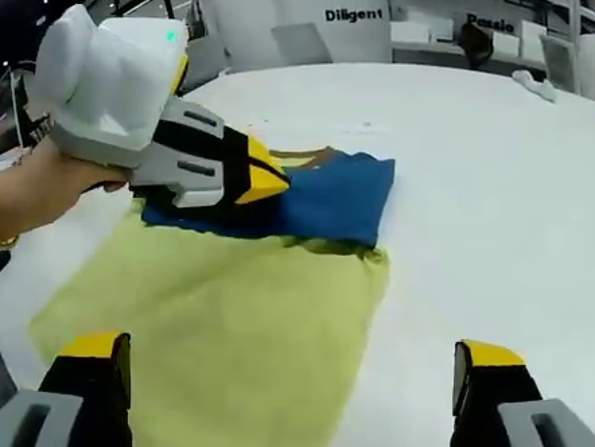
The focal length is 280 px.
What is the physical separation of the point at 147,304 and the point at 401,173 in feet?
1.078

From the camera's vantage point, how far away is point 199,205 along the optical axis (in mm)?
184

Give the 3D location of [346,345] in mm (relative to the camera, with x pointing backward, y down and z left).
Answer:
(-191, 88, -36)

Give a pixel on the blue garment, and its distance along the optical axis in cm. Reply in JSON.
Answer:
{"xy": [323, 198], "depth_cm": 30.2}

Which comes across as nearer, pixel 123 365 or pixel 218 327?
pixel 123 365

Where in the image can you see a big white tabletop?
[539, 212]

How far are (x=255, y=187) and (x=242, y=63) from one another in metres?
2.579

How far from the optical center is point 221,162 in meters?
0.191

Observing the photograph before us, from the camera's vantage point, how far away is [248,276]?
25.2 cm

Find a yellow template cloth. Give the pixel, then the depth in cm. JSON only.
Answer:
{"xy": [242, 346], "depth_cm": 20.0}

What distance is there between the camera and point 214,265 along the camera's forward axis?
0.268 meters

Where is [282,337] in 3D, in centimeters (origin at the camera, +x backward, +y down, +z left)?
(-20.3, 8.6, 1.1)

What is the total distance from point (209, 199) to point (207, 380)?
133 millimetres

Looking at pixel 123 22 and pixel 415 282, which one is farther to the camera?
pixel 415 282

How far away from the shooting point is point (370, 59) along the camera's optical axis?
7.266 feet

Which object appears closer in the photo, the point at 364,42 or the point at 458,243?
the point at 458,243

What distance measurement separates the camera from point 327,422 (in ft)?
0.492

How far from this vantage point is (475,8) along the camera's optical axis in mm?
1542

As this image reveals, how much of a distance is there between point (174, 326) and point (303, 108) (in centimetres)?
50.1

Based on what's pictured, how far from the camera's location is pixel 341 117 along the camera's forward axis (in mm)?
506
